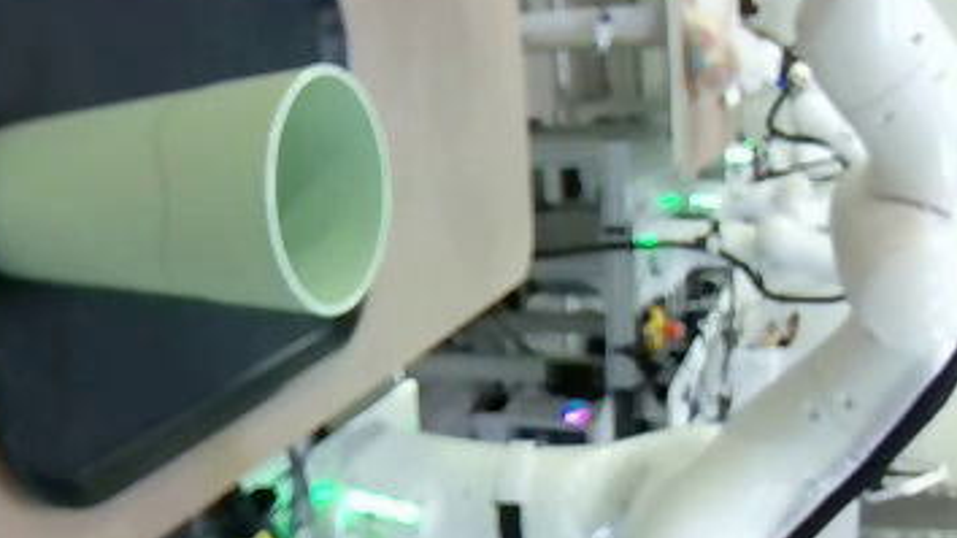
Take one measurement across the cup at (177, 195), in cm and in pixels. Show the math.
Physical size ≈ 7.2 cm
Endpoints: (177, 93), (177, 296)
Apparent size = 296 − 93 = 203 px
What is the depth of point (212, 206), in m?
0.314
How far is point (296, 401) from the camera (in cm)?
63.0
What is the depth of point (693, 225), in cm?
231.5
